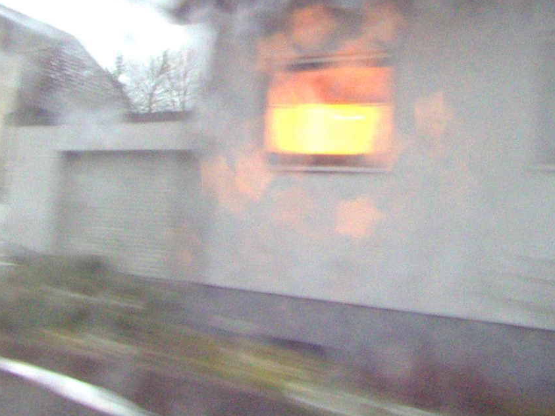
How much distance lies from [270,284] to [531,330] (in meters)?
2.36

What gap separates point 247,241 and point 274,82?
152cm

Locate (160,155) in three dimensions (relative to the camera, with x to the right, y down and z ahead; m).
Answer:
(-2.05, -0.88, 11.33)

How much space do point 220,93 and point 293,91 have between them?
79 cm

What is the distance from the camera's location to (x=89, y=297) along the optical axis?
581cm

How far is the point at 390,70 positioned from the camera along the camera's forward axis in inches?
228

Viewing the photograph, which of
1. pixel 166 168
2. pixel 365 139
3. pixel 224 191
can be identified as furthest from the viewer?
pixel 166 168

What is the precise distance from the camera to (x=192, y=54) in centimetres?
674

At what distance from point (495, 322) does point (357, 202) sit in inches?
59.9

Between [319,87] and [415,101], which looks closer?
[415,101]

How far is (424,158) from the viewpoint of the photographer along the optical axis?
5.54 metres

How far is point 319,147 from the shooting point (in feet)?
20.3

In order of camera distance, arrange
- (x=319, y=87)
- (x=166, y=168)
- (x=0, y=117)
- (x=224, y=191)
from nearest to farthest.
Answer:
1. (x=224, y=191)
2. (x=319, y=87)
3. (x=166, y=168)
4. (x=0, y=117)

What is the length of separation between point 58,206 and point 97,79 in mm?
21384

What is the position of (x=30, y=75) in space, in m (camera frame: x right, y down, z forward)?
(-10.62, -5.48, 27.93)

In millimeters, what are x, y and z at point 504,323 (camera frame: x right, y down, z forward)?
(1767, 869, 5067)

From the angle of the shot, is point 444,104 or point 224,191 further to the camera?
point 224,191

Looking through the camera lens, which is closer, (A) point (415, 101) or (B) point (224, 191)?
(A) point (415, 101)

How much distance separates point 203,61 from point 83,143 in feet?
19.1

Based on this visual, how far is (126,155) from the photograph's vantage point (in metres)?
11.7

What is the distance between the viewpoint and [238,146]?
257 inches

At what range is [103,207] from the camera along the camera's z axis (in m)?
12.0

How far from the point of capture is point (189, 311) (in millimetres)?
6516
